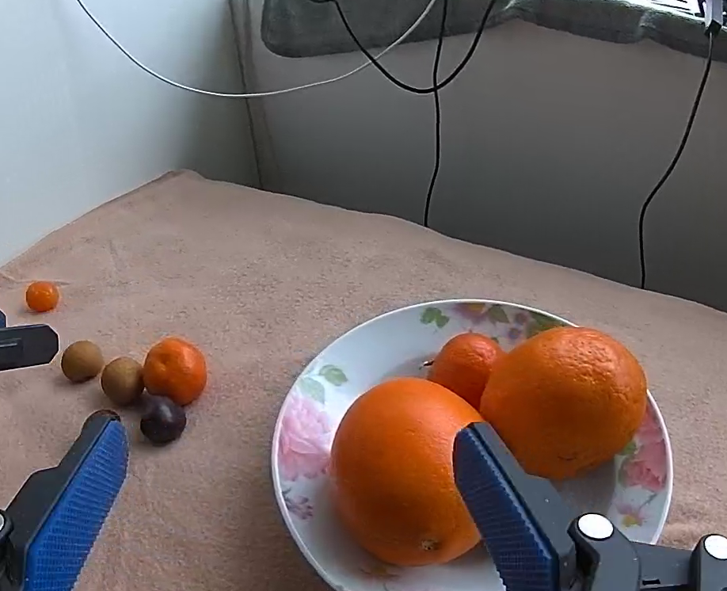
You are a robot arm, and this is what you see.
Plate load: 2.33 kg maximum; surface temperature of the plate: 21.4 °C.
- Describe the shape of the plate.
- Round and shallow
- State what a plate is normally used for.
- Serving or holding food
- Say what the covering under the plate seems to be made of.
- It seems to be made of a soft, fuzzy fabric.
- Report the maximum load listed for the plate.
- The maximum load listed for the plate is 2.33 kg.
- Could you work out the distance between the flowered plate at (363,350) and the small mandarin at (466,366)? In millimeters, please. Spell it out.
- Fifty-seven millimetres.
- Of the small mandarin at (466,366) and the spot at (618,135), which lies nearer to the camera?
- The small mandarin at (466,366).
